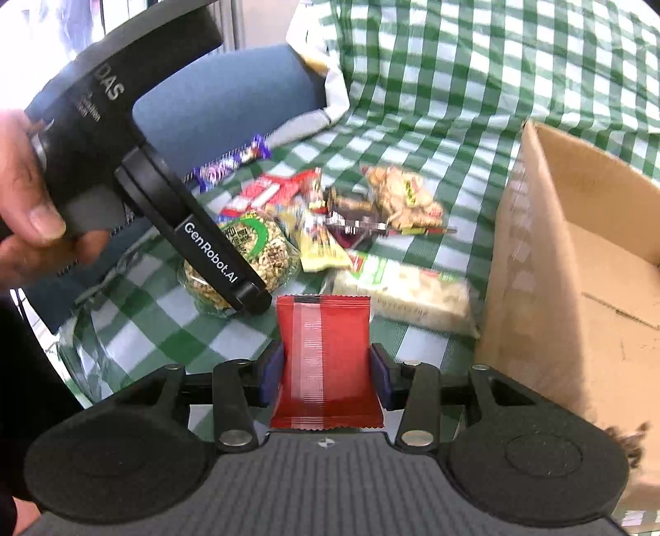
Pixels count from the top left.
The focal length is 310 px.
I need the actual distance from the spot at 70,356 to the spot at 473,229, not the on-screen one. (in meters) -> 0.44 meters
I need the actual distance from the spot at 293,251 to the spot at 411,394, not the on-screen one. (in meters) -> 0.18 meters
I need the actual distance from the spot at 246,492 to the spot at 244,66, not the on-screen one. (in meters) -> 0.47 meters
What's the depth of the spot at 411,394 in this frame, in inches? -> Looks like 3 inches.
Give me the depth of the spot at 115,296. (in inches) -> 9 inches from the camera.
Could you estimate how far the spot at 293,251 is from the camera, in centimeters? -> The depth is 24 centimeters.
